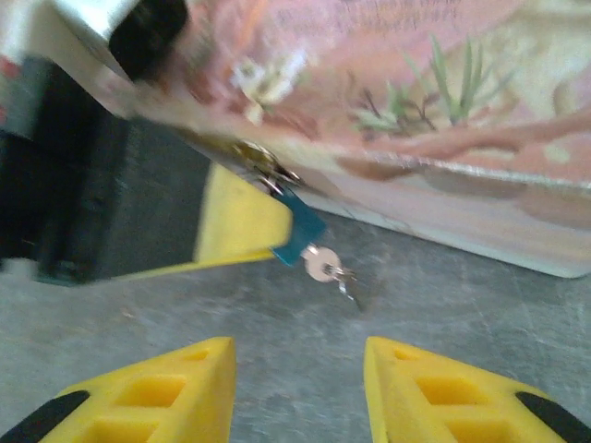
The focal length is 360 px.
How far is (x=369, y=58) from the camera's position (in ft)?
0.391

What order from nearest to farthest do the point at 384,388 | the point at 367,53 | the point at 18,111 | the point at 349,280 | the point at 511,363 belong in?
the point at 384,388
the point at 18,111
the point at 367,53
the point at 511,363
the point at 349,280

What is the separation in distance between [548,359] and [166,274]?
0.727 ft

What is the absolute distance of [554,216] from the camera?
0.097 metres

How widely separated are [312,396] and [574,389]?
0.109m

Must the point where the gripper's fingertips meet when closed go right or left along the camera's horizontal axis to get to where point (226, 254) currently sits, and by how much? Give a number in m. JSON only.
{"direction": "left", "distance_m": 0.026}

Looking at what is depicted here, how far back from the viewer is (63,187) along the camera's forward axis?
0.120m

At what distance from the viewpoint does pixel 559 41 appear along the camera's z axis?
9.3cm

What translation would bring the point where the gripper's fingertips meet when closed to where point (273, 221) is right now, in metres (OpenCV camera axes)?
(-0.010, -0.034, 0.045)

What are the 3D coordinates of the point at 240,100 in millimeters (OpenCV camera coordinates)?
(-23, -47, 142)

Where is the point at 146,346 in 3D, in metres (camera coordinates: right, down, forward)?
(-0.102, 0.086, 0.240)

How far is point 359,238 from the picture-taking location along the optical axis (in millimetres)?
194

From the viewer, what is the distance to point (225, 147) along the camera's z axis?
15.5 cm

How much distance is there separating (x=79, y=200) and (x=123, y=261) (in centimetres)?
2.6

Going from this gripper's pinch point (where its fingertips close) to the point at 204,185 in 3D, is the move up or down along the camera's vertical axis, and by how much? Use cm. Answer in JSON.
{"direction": "up", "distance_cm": 4.6}

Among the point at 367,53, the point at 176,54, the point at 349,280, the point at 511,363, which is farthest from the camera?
the point at 349,280

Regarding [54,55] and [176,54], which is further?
[176,54]

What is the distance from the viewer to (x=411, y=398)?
2.42 inches

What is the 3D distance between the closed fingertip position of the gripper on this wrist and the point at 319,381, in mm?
98

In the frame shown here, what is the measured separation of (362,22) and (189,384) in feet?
0.405

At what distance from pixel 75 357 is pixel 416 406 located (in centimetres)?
29.1

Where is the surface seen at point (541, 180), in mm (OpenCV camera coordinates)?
(57, -9, 84)

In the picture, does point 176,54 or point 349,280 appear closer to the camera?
point 176,54

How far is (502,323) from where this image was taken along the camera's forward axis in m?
0.152

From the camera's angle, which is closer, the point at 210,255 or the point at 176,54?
the point at 210,255

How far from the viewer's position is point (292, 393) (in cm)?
18.4

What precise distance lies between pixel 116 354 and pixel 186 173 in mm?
189
